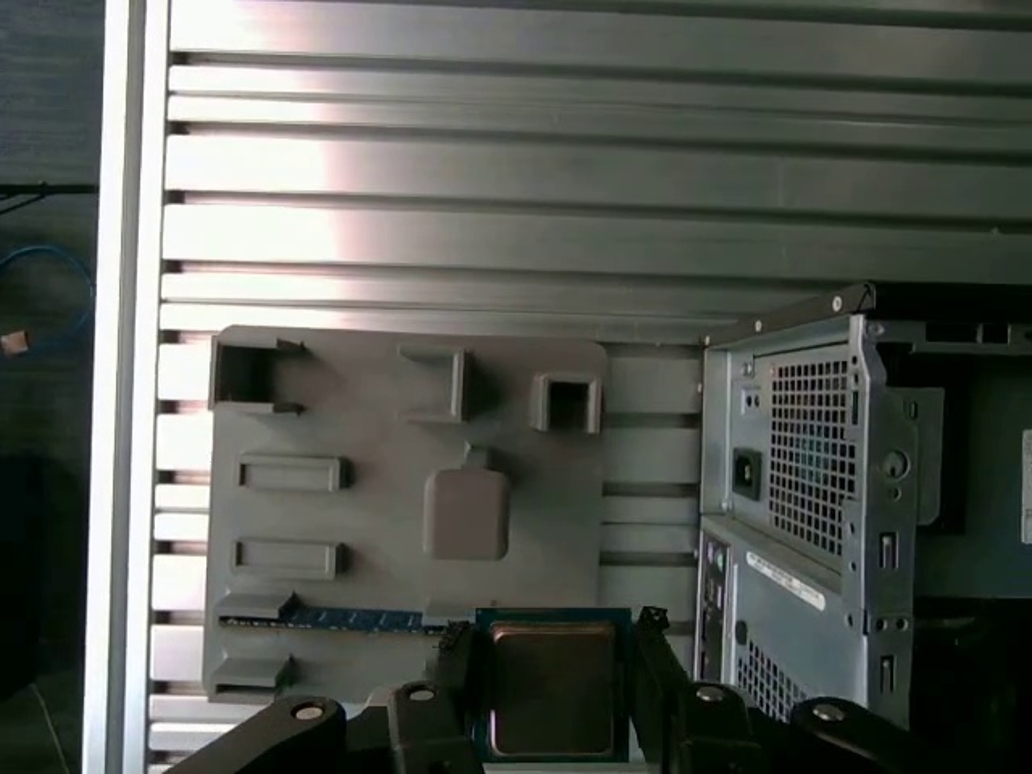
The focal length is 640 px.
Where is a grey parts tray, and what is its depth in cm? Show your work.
Position in the image: (399, 474)
Endpoints: (212, 512), (599, 524)
Apparent size = √((599 - 212)² + (524 - 512)²) = 387 px
Real size ≈ 21.6 cm
Depth = focal length × real size / apparent size = 640 × 21.6 / 387 = 35.7 cm
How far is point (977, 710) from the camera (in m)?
0.35
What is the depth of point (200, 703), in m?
0.36
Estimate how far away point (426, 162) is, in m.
0.36
